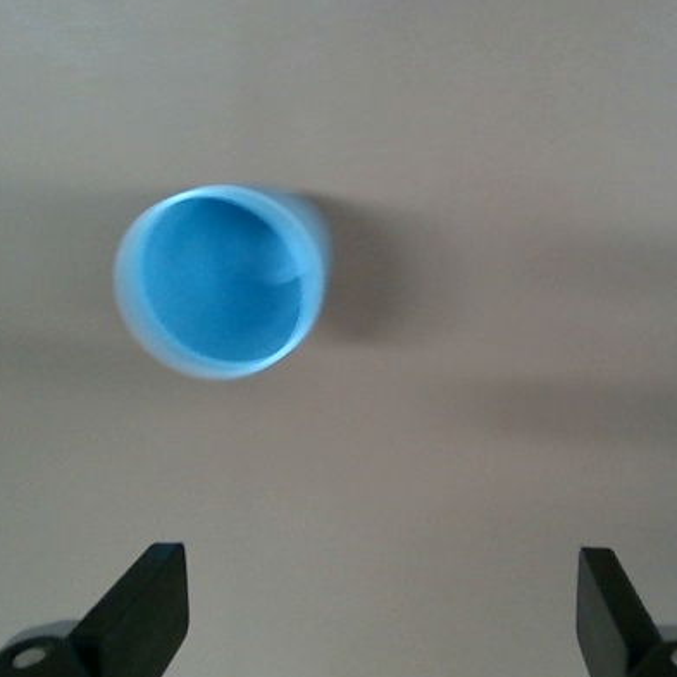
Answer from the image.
Where in the image can you see the cup?
221,283
